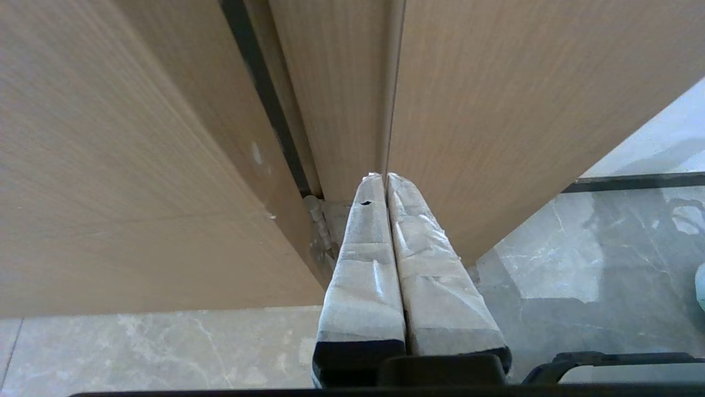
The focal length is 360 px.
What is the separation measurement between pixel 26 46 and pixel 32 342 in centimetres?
78.0

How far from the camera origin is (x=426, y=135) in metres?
0.245

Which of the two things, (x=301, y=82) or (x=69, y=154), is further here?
(x=301, y=82)

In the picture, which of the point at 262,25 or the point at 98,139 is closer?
the point at 98,139

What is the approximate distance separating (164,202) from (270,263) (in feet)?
0.501

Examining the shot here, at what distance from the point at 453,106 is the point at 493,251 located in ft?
1.813

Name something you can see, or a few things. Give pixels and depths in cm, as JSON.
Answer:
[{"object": "wooden door", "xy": [495, 110], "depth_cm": 22.2}]

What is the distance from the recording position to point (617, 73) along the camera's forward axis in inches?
7.66

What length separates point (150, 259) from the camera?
309 millimetres

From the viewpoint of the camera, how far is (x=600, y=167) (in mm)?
677

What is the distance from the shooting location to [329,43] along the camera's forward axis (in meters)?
0.187

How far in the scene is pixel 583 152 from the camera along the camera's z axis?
27.7cm

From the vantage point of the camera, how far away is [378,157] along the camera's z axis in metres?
0.291

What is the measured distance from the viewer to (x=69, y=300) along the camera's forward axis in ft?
1.651

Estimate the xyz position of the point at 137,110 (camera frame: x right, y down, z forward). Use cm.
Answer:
(-7.6, -3.4, 12.6)

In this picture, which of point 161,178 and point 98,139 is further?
point 161,178

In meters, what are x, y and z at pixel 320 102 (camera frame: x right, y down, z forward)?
(-0.021, -0.066, 0.232)

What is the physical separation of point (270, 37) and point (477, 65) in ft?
0.355
